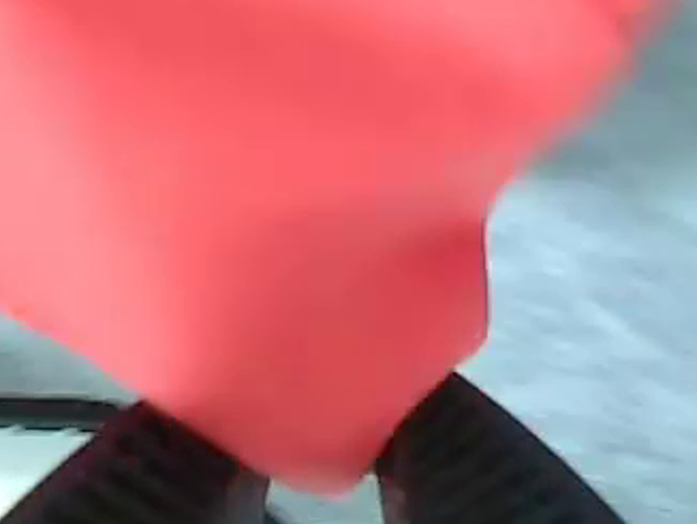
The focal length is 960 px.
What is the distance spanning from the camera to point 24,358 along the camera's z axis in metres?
0.232

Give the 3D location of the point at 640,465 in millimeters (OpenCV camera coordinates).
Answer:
(65, 45, 216)

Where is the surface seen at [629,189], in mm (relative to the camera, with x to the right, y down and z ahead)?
(46, -12, 157)

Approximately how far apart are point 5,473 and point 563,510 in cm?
18.5

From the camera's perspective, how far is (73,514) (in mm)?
94

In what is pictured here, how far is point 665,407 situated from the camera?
0.199 m

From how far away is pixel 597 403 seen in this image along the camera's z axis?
0.665 ft

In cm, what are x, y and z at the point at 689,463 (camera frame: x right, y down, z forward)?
(7.5, 4.4, 21.2)

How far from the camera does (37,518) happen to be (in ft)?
0.302

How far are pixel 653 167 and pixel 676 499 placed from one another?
103mm

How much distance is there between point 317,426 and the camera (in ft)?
0.385

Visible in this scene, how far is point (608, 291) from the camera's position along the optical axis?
17.7 centimetres

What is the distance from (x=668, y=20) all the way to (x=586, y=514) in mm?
71

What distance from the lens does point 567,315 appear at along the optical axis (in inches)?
7.23

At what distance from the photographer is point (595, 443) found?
0.214 meters
